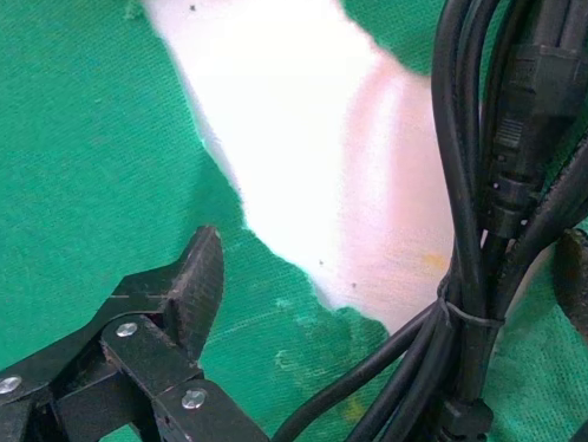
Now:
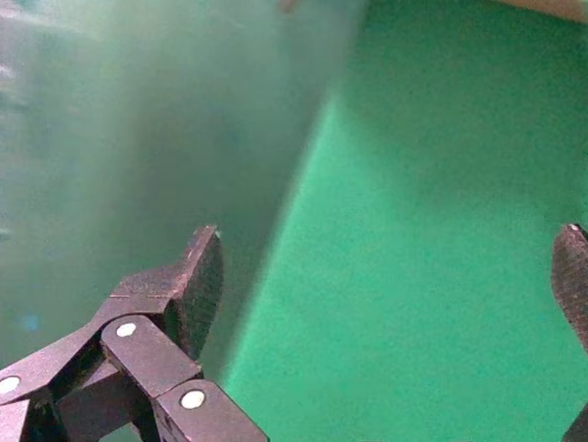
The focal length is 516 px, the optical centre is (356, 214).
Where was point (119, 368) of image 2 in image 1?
on the gripper
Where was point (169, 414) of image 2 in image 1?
on the gripper
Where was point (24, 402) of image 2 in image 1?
on the gripper
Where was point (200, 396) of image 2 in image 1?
on the gripper
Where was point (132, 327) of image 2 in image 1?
on the gripper
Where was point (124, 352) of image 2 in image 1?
on the gripper
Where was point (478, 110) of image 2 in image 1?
out of view
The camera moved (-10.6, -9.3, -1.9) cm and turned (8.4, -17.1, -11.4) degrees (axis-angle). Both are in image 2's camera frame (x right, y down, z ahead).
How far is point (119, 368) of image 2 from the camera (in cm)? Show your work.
In image 1: it moves with the camera, so can't triangulate
Depth by eye ≈ 9.8 cm
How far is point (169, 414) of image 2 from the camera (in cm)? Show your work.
In image 1: it moves with the camera, so can't triangulate
Depth by eye ≈ 8.3 cm
